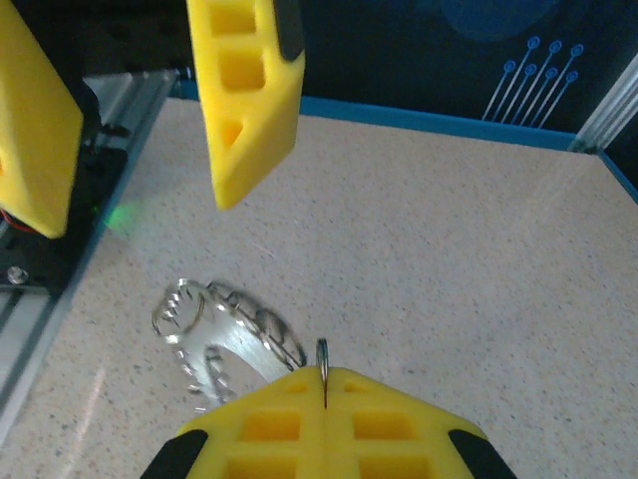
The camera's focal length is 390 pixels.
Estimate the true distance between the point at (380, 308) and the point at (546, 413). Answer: 16.8 centimetres
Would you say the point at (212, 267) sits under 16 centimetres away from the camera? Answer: no
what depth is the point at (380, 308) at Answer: 38.0 centimetres
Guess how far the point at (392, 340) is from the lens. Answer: 35.9 centimetres
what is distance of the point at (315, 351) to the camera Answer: 33.9 centimetres
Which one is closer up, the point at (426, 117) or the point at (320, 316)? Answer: the point at (320, 316)
